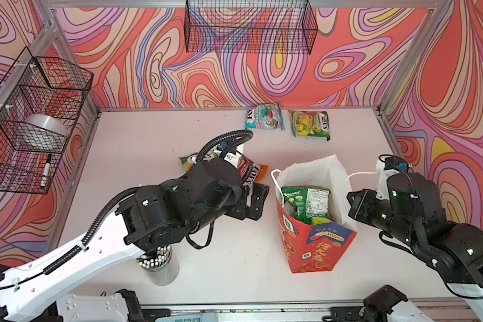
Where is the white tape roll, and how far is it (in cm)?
(39, 132), 71.1 cm
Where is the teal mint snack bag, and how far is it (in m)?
(268, 116), 1.171 m
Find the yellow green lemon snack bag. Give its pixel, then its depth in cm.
(304, 123), 114.6 cm
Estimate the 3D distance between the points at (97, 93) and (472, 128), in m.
1.257
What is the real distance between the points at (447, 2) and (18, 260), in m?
1.437
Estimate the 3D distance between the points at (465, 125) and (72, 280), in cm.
100.6
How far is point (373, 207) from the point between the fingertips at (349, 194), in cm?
11.1
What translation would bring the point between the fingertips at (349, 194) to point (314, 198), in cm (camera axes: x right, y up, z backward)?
-5.2, -2.9, -10.1
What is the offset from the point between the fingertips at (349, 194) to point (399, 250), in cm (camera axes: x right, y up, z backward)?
1.7, -6.5, 17.1
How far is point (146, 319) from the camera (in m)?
0.744
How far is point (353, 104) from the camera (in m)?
1.284
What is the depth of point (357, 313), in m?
0.761
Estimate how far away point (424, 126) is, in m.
1.026
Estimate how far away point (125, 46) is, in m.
1.064
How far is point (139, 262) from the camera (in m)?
0.676
